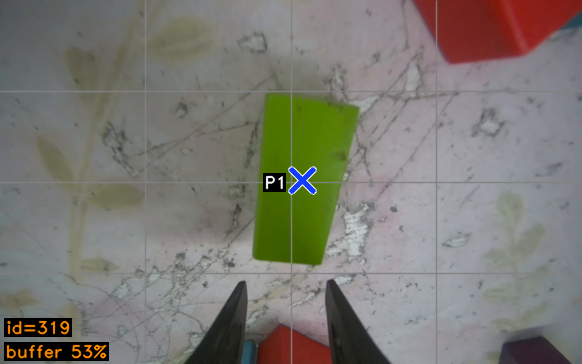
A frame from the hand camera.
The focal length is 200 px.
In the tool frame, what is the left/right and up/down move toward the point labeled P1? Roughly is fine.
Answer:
right: 0 in and up: 2 in
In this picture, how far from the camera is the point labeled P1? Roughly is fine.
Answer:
3 in
